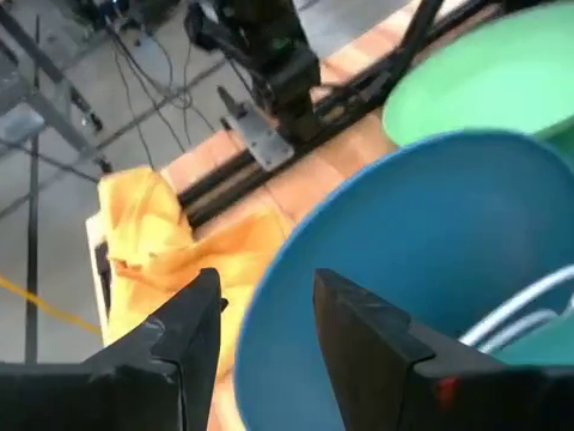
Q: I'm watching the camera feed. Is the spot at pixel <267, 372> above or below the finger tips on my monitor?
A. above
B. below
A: B
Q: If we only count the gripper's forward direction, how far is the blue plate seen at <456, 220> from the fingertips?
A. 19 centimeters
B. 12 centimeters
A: B
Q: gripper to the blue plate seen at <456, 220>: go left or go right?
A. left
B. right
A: B
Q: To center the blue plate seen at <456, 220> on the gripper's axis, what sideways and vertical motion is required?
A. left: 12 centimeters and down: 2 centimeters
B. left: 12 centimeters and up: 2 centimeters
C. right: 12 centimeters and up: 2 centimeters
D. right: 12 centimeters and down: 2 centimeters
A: D
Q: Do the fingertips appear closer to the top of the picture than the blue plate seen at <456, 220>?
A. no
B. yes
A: A
